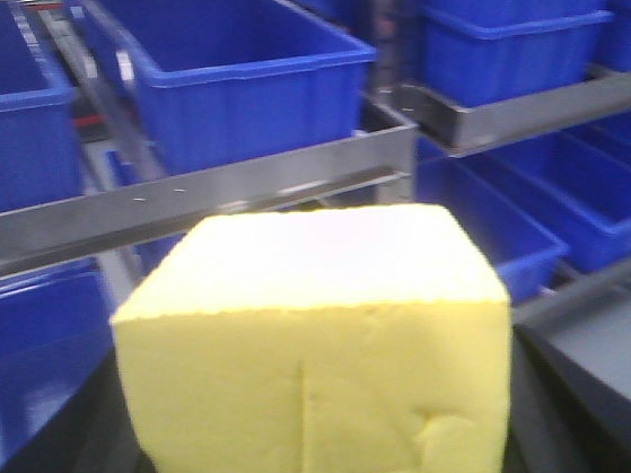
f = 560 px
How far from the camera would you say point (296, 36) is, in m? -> 1.060 m from the camera.
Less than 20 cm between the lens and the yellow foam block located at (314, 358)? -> yes
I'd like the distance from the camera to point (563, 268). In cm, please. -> Estimated at 157.9 cm.
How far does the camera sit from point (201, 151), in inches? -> Estimated at 32.7 in.
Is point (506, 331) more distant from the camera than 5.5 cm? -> yes
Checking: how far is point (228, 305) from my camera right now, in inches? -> It's 3.2 in away.
